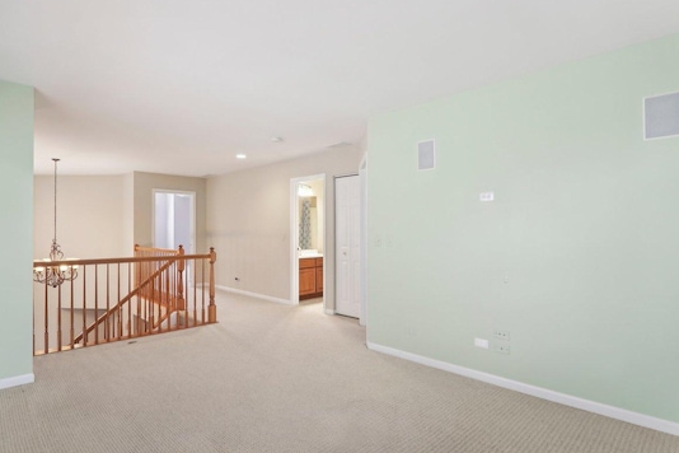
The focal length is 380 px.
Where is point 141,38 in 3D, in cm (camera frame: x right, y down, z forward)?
(-128, -121, 239)

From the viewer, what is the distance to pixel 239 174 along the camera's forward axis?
7.67 metres

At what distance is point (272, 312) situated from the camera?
586 centimetres

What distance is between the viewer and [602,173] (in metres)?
2.82

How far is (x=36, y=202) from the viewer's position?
777 centimetres

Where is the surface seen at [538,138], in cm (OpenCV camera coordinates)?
(156, -69, 310)

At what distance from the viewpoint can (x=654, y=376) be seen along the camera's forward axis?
2.61 metres

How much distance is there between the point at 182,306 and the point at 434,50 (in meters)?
4.54

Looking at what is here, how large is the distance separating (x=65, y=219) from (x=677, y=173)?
9863 millimetres

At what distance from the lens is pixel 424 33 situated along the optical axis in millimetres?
2465

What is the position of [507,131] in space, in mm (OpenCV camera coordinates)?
(1392, -785, 3253)

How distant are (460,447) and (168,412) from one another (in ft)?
6.50

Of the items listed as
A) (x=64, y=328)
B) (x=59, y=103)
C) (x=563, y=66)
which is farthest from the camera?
(x=64, y=328)

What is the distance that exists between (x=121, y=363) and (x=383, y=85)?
360 cm

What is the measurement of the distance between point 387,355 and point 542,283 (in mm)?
1695

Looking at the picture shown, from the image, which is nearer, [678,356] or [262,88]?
[678,356]

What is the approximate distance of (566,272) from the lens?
2945 mm

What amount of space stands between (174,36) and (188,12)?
326 mm

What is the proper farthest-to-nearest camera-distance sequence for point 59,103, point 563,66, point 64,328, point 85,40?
1. point 64,328
2. point 59,103
3. point 563,66
4. point 85,40

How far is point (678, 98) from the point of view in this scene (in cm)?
258

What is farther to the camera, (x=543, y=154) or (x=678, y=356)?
(x=543, y=154)

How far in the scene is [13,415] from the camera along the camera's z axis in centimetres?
248
